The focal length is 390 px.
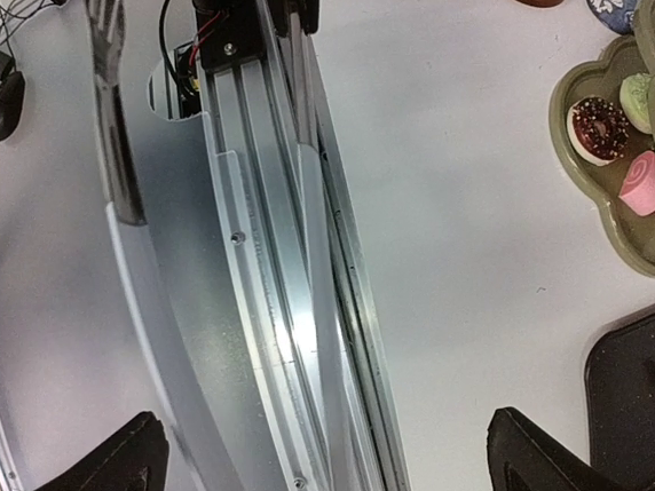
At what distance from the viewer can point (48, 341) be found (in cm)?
38.6

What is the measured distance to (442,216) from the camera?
0.35 meters

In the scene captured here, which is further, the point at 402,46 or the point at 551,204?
the point at 402,46

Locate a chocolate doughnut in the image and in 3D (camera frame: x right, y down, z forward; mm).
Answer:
(599,127), at (262, -112, 305)

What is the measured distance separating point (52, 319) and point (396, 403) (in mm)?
400

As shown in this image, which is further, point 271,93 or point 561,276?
point 271,93

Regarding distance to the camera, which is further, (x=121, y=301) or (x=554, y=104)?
(x=121, y=301)

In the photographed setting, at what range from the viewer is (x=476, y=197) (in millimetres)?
348

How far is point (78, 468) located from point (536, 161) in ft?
1.32

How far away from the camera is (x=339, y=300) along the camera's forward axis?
1.169 feet

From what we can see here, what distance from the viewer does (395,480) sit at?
1.101 ft

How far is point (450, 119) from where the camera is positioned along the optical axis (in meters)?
0.36

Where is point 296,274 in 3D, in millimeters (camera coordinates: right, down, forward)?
(-28, 26, 350)

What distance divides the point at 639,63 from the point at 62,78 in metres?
0.73

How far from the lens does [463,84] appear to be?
1.173ft

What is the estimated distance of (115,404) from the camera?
0.37 meters

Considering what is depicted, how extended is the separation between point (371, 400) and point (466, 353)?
0.10 meters

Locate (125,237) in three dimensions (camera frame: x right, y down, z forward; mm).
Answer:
(-58, -2, 103)

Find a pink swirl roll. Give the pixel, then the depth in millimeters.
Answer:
[647, 181], 284 millimeters
